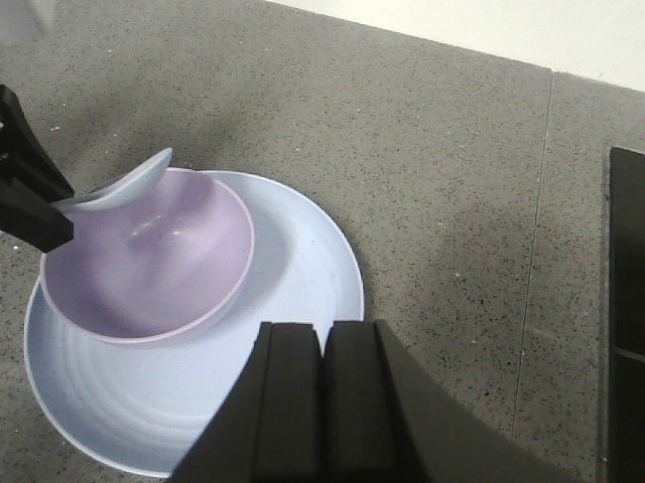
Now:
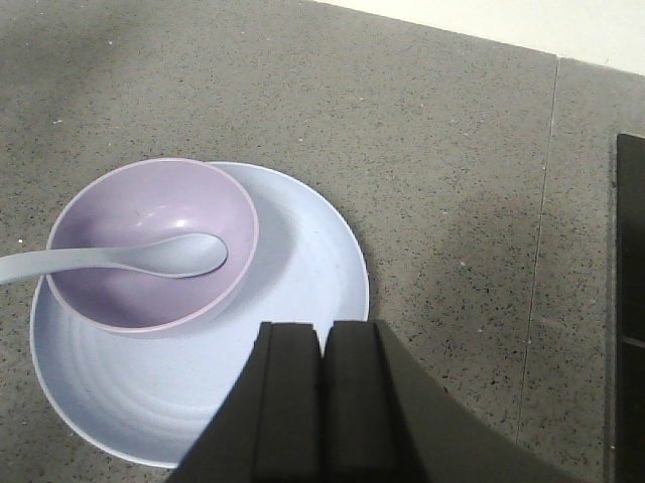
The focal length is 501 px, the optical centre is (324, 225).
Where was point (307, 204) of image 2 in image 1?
[304, 214]
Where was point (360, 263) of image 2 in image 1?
[355, 273]
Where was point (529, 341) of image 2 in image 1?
[523, 353]
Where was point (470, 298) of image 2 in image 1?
[464, 309]
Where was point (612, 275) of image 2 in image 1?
[605, 287]
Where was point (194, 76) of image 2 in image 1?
[192, 85]
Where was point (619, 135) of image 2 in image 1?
[612, 149]
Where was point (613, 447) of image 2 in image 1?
[605, 459]
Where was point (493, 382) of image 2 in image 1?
[487, 394]
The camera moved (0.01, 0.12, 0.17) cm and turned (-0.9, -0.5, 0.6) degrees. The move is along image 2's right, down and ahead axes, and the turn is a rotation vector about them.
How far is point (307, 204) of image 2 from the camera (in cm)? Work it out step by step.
Same point in image 1: (304, 214)
Lens distortion: small
With the camera's turn undone = (304, 214) rotated by (0.9, 0.5, -0.6) degrees = (308, 206)
Shift in y = 206 - 204 = 2 px, too small to triangulate
Depth ≈ 39.3 cm
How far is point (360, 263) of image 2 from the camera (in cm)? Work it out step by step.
Same point in image 1: (355, 273)
Lens distortion: small
With the camera's turn undone = (355, 273) rotated by (0.9, 0.5, -0.6) degrees = (360, 265)
Shift in y = 265 - 263 = 2 px, too small to triangulate
Depth ≈ 35.7 cm
